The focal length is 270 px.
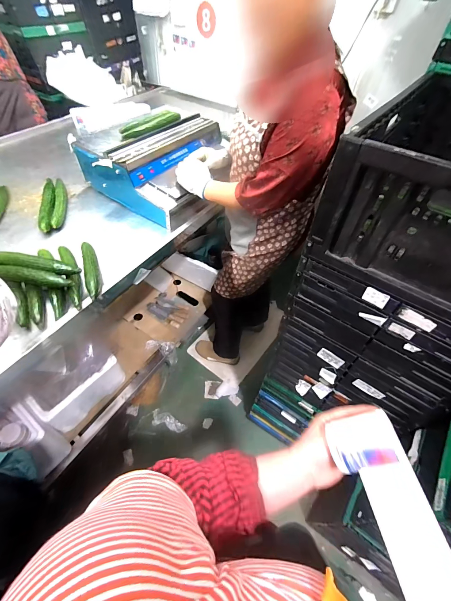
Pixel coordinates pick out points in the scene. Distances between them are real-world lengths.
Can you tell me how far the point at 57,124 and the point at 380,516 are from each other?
1825 mm

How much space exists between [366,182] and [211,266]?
101.9 cm

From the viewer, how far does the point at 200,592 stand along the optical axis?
0.157m

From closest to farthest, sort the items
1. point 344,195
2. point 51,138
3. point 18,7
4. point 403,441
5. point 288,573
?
point 288,573
point 344,195
point 403,441
point 51,138
point 18,7

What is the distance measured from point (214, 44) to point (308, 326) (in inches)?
71.07

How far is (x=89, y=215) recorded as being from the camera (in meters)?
0.954

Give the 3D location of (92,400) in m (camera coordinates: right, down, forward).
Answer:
(-0.531, 0.399, 1.074)

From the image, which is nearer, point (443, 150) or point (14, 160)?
point (443, 150)

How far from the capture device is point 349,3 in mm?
1051

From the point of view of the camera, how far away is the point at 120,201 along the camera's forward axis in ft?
3.181

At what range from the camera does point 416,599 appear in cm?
28.4

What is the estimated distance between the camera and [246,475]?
342 millimetres

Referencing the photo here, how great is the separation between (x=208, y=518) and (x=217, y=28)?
6.938ft

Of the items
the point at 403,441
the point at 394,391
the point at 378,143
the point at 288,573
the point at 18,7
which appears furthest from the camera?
the point at 18,7

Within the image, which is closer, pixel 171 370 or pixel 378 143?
pixel 378 143

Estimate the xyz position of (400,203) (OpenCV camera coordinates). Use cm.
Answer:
(25.5, -14.2, 39.1)

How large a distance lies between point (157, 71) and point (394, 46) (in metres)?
1.463

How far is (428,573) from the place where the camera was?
28.9 centimetres

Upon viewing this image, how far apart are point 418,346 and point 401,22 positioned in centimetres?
131.4

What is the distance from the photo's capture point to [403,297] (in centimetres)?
47.8

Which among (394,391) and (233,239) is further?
(233,239)

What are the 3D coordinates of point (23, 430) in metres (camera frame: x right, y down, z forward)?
(-0.634, 0.407, 0.842)

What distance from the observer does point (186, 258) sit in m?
1.389
